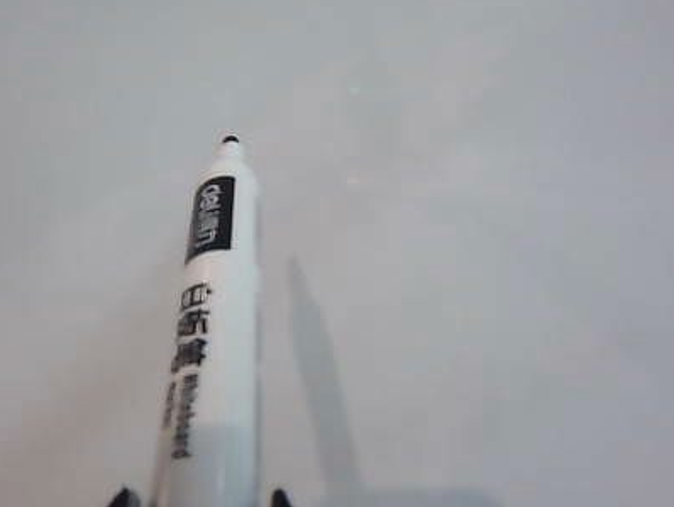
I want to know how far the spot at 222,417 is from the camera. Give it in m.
The camera is 0.111 meters from the spot at 222,417.

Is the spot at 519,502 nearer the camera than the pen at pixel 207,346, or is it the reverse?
The pen at pixel 207,346 is nearer the lens.

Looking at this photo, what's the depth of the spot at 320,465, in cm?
The spot at 320,465 sits about 35.1 centimeters away.

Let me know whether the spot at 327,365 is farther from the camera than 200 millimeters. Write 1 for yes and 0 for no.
1

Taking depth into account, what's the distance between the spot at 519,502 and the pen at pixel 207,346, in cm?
It's about 23.7 centimeters.

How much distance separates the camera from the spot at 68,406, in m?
It's roughly 0.435 meters from the lens.

